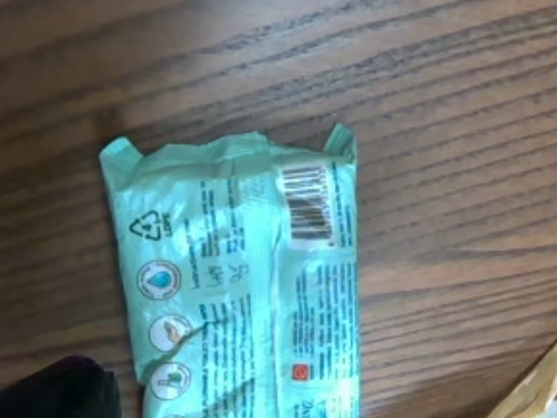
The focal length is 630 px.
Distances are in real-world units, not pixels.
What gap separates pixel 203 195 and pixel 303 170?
0.032 m

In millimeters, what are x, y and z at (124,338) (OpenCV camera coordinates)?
(-51, 44, 234)

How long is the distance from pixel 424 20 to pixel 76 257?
0.141 m

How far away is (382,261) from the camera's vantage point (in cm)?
23.7

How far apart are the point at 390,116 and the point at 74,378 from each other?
154mm

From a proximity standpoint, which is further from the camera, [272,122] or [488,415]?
[488,415]

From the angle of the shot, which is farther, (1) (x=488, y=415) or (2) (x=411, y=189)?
(1) (x=488, y=415)

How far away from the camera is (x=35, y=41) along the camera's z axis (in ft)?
0.662

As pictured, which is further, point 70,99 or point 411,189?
point 411,189

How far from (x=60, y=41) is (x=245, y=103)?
5.7 cm

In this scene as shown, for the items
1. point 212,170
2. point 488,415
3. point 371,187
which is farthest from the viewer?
point 488,415

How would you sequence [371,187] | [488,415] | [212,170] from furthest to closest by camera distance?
[488,415] > [371,187] > [212,170]

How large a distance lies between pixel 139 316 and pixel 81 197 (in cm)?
4.3

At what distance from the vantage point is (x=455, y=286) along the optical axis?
0.802ft

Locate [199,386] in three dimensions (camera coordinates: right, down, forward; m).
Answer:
(-0.024, 0.057, 0.215)

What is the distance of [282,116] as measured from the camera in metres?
0.216

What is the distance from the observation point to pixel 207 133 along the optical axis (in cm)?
21.6

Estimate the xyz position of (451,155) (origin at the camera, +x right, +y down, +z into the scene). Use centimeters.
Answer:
(6.5, -2.0, 22.8)

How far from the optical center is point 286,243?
0.204m

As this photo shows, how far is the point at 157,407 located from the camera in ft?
0.706

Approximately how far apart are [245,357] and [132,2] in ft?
0.386

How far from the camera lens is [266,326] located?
21.2 cm

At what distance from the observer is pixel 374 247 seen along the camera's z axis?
235mm
